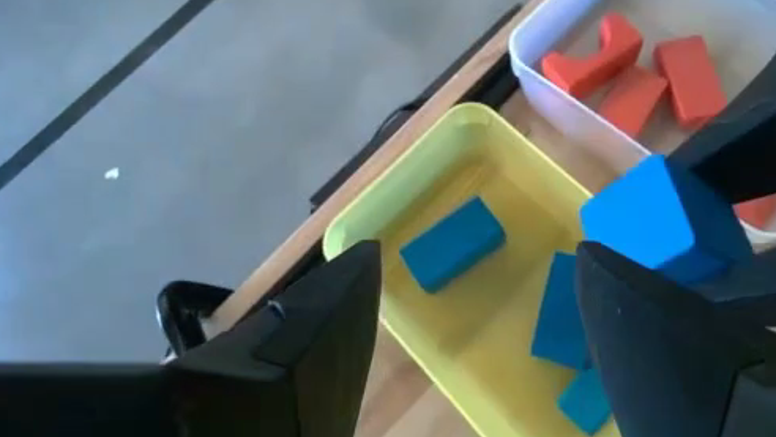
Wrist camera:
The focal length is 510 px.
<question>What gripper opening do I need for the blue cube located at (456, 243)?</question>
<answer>0.034 meters</answer>
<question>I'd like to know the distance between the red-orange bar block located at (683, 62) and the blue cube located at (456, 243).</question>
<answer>0.193 meters</answer>
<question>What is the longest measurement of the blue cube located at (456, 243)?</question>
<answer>0.060 meters</answer>
